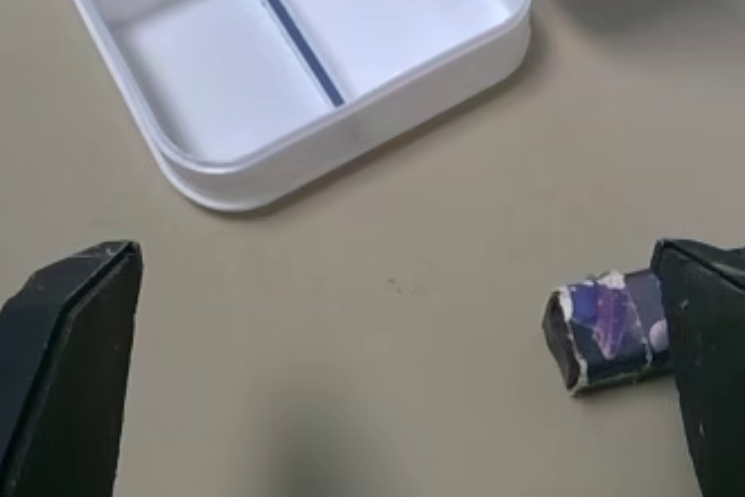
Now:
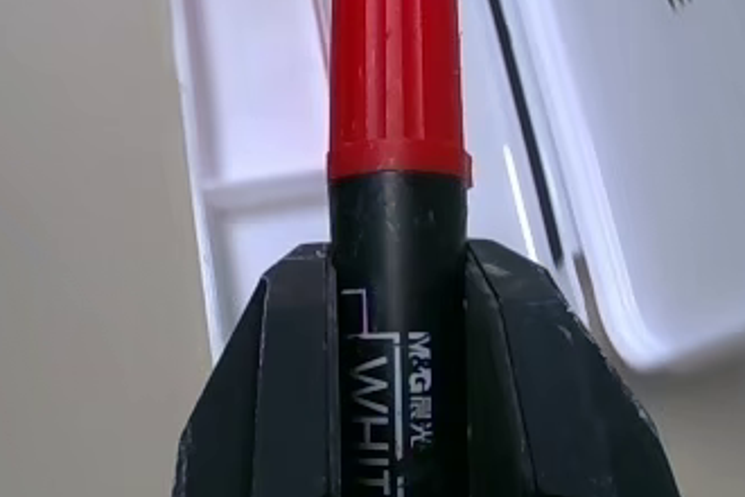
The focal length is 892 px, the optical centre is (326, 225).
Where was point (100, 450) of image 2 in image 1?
hidden
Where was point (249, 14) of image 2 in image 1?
out of view
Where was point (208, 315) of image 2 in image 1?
[135, 111]
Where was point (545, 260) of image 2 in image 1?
out of view
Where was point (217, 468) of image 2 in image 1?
on the gripper
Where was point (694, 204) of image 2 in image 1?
out of view
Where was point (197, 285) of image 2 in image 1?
[116, 96]
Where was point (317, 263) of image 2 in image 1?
on the gripper
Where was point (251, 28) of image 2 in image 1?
out of view
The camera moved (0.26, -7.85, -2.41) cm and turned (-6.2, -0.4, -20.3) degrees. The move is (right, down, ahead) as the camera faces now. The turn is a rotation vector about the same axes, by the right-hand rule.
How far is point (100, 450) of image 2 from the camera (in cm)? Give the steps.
Match in image 1: hidden, so can't triangulate
Depth by eye ≈ 20.3 cm
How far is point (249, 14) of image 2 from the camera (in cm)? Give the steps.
Match in image 1: out of view, so can't triangulate
Depth by eye ≈ 24.2 cm
